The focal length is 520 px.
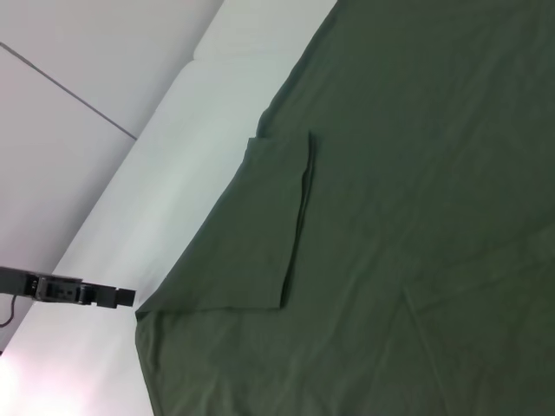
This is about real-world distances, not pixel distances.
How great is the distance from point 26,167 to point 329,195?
53.8cm

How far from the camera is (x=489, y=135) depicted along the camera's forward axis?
14.64 inches

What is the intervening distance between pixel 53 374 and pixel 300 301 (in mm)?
390

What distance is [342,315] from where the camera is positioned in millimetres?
380

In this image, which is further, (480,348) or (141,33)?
(141,33)

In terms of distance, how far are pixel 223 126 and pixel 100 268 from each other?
0.820ft

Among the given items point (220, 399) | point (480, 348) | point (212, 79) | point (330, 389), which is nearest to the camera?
point (480, 348)

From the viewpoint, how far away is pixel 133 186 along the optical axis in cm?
76.4

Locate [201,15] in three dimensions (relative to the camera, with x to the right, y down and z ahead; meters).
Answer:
(-0.137, -0.329, 0.894)

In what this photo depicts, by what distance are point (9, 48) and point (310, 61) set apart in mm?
446

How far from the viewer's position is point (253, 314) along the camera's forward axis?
1.458ft

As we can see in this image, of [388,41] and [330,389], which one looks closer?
[330,389]

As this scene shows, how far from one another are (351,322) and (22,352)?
0.560 m

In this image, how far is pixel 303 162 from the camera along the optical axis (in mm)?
497

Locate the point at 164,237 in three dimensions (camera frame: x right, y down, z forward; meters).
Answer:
(-0.141, 0.034, 0.624)

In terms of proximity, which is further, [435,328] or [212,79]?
[212,79]

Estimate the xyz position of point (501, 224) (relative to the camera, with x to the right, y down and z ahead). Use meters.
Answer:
(0.137, 0.010, 0.331)

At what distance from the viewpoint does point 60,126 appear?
2.627ft

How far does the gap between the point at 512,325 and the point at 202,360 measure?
26.3 cm

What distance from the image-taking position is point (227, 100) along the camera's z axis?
2.270 feet

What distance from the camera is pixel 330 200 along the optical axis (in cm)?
44.8

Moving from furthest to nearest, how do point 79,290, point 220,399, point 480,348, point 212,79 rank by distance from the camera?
point 212,79, point 79,290, point 220,399, point 480,348

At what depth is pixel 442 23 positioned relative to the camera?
466 mm
